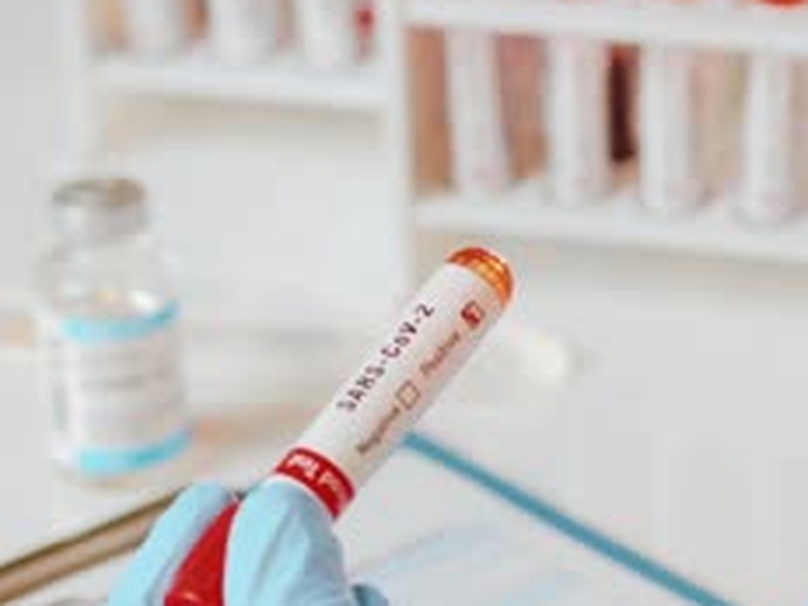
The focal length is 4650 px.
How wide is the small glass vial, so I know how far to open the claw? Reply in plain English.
Somewhere near 1.1 in.

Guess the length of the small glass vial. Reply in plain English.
2.5 in or so.

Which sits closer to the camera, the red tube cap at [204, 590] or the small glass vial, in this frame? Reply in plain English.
That would be the red tube cap.

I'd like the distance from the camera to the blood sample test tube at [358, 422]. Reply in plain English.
I'd estimate 30.8 in.

